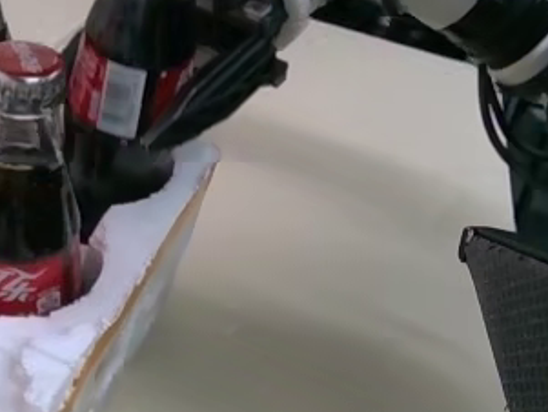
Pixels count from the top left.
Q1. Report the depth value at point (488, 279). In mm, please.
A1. Roughly 102 mm.

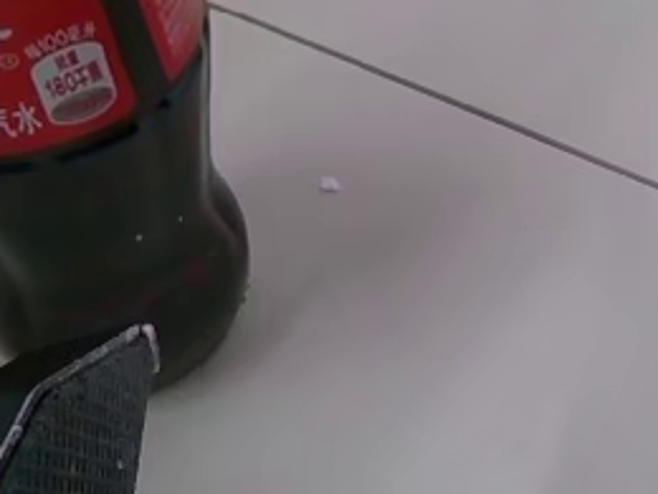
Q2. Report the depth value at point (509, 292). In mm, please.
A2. Roughly 228 mm.

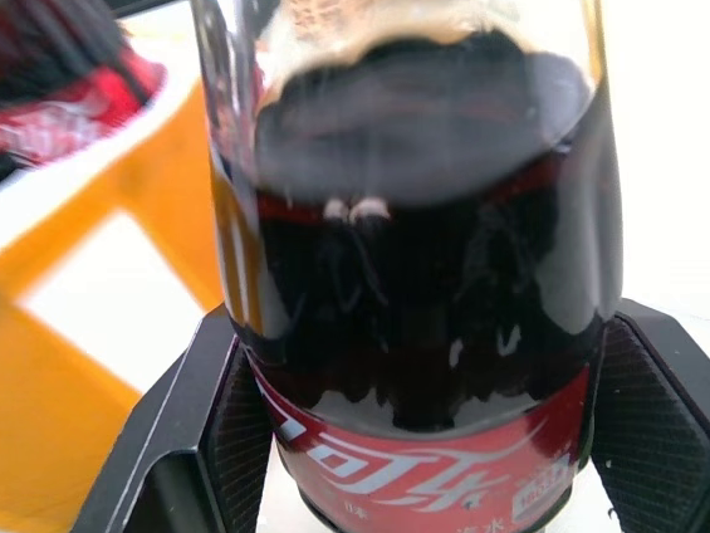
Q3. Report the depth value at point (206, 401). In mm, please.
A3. Roughly 62 mm.

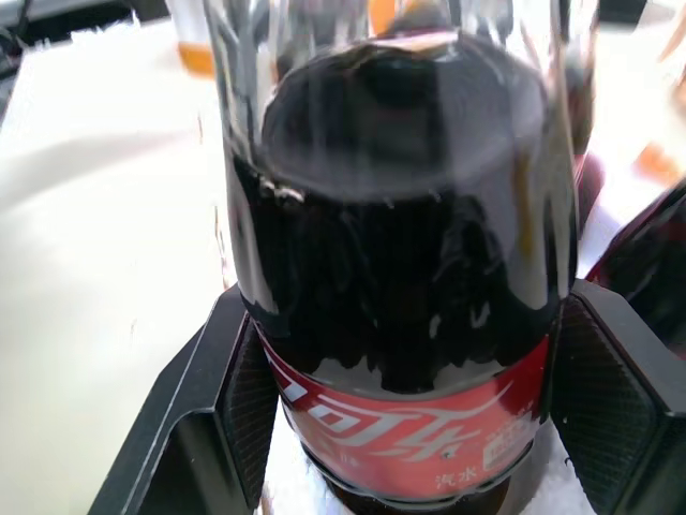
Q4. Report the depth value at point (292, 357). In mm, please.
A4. Roughly 61 mm.

